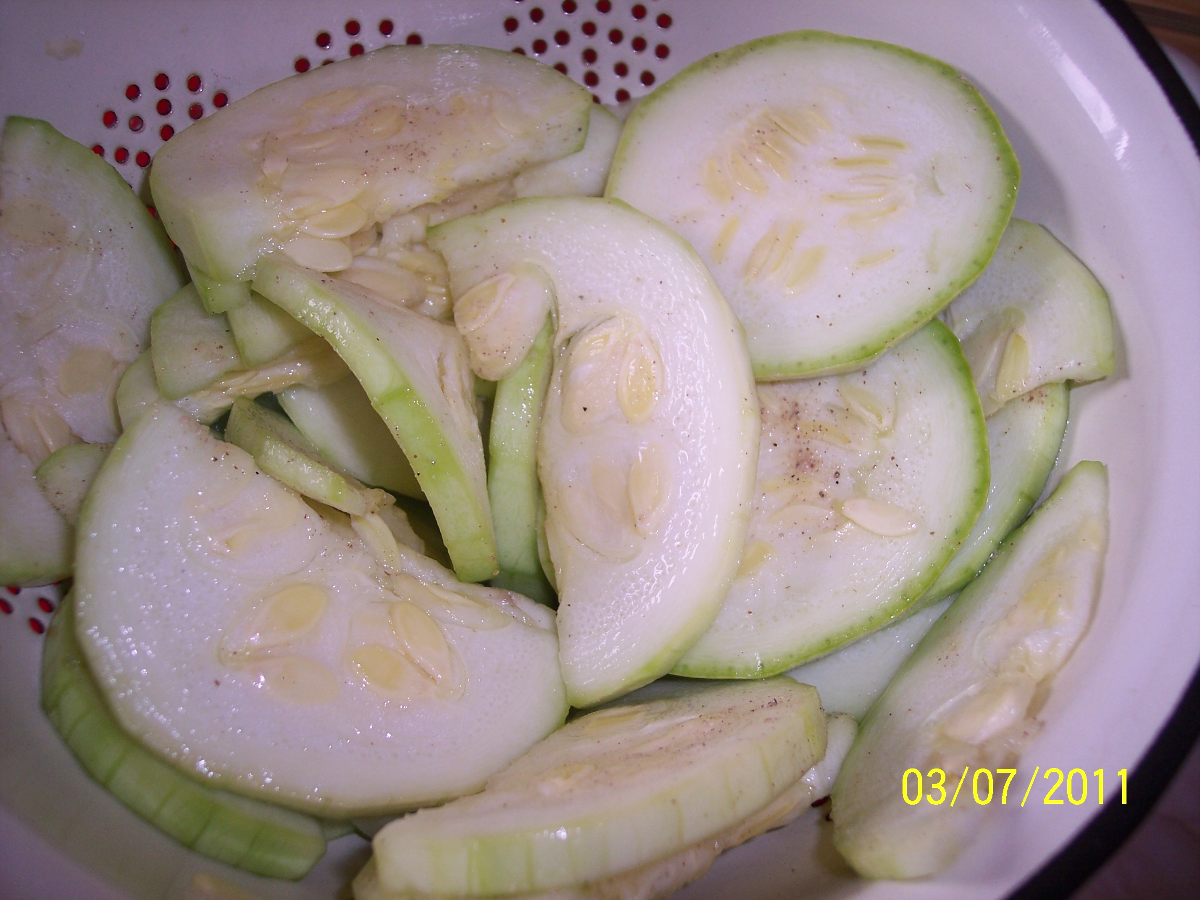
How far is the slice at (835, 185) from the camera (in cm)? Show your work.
Endpoints: (703, 58), (924, 324)
Physical size: about 7.4 cm
Size in pixels = sqrt((924 - 703)^2 + (324 - 58)^2) = 346 px
Focal length: about 1350 px
Distance = focal length * physical size / size in pixels = 1350 * 7.4 / 346 = 28.9 cm
